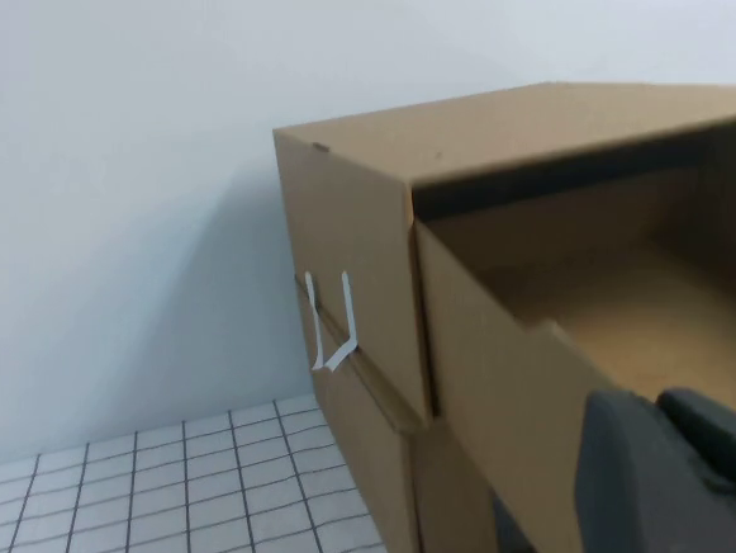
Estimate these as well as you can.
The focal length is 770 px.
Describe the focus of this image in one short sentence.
The image is somewhat soft and blurry, especially around the dark gripper in the corner.
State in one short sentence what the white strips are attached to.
The white strips are on the side of the brown cardboard unit.
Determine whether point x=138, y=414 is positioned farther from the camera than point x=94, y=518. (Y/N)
Y
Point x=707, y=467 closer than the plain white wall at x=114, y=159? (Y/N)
Y
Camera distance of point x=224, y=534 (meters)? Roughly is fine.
0.59 m
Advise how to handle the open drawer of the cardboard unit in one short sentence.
Push or pull it gently and straight, since cardboard can bend or tear.
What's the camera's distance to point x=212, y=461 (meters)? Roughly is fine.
0.71 m
